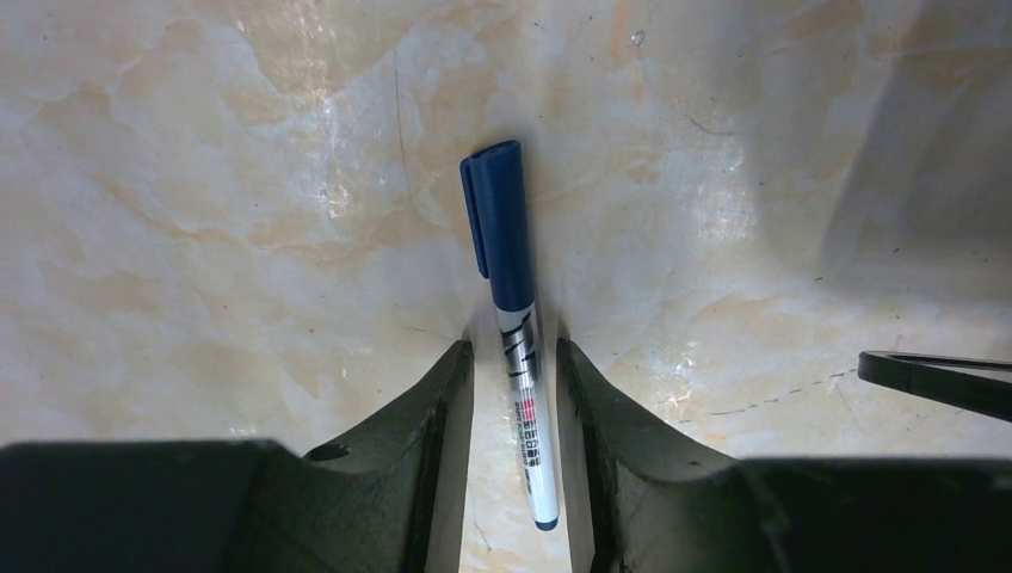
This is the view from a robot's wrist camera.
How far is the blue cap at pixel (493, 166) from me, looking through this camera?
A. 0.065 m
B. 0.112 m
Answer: B
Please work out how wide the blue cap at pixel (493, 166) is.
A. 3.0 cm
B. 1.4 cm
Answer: B
